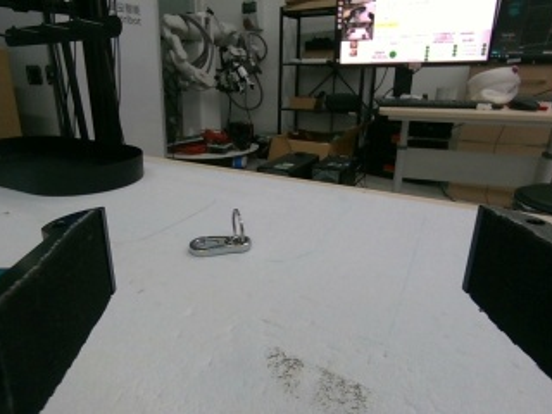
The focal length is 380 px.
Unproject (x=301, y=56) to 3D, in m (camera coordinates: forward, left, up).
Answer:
(3.251, -0.211, 1.304)

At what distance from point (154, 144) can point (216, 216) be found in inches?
87.80

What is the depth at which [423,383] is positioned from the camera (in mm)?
174

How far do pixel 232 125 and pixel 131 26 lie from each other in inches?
55.11

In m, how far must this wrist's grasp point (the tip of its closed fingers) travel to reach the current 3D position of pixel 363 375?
0.103

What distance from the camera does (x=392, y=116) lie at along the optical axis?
4.442 feet

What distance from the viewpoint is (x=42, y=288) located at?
61 mm

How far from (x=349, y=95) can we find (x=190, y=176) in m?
2.807

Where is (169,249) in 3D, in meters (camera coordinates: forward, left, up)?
(0.292, 0.084, -0.034)

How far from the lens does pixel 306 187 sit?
0.455 metres

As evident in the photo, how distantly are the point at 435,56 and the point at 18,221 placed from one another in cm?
166.1

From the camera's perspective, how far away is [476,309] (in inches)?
8.96

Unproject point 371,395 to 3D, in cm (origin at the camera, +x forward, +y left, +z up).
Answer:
(16.6, -4.1, -8.2)

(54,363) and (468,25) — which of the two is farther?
(468,25)

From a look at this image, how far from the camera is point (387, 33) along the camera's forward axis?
1.606 m

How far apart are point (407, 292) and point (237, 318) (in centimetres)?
11.1

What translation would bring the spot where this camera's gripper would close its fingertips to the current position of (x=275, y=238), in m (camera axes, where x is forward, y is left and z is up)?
(0.203, 0.002, -0.018)

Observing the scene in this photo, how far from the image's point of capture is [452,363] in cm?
18.7

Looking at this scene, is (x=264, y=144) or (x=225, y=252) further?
(x=264, y=144)

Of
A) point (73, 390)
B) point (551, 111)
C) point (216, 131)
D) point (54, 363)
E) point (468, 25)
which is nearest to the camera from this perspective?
point (54, 363)

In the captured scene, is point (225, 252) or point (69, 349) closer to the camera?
point (69, 349)

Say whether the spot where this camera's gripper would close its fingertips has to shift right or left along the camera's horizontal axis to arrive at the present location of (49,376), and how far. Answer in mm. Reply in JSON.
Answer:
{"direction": "left", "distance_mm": 40}

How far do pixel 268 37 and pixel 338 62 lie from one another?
1.800m

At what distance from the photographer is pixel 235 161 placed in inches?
120.88

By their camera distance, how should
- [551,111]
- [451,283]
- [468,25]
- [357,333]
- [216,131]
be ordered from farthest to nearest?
[216,131], [468,25], [551,111], [451,283], [357,333]

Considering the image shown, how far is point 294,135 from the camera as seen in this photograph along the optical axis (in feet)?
9.616

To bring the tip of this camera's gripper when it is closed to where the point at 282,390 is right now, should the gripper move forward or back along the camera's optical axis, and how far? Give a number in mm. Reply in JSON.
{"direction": "forward", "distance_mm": 54}
